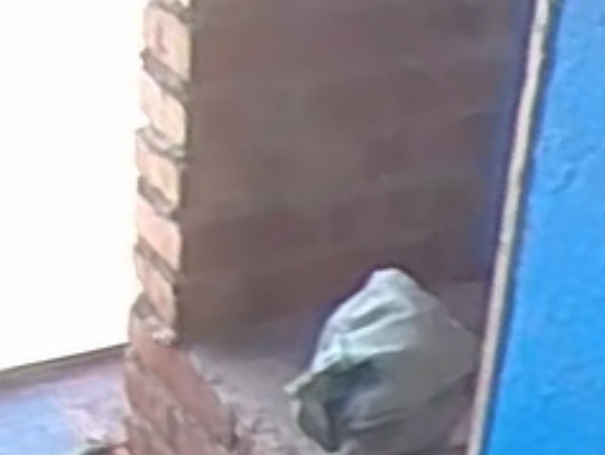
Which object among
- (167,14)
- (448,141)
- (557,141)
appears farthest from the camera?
(448,141)

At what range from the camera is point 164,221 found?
1351 millimetres

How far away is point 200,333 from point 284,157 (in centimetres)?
17.6

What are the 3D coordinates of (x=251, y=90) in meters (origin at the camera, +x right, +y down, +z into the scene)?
(-0.044, -0.117, 1.314)

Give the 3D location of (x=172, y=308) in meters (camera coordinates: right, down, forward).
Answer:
(-0.117, 0.072, 1.384)

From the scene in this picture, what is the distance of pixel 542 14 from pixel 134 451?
793 millimetres

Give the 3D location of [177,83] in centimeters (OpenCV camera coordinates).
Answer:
(-10.7, -12.4, 131.5)

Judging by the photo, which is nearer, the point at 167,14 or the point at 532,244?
the point at 532,244

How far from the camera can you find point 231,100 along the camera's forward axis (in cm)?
131.9

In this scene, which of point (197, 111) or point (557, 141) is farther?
point (197, 111)

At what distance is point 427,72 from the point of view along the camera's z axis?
4.574 ft

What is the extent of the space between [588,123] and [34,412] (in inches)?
36.07

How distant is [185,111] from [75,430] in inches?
17.21

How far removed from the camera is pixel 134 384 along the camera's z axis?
147.1 cm

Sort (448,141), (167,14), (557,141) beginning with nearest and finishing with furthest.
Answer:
(557,141), (167,14), (448,141)

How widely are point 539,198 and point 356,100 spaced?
1.511 ft

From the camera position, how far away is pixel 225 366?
137.1cm

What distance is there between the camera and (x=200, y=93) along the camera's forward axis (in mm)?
1303

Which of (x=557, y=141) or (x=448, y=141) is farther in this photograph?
(x=448, y=141)

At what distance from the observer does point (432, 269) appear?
4.946 feet

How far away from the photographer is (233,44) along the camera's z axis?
129.2 cm

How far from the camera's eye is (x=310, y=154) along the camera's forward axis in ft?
4.536

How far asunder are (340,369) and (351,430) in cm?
7.0
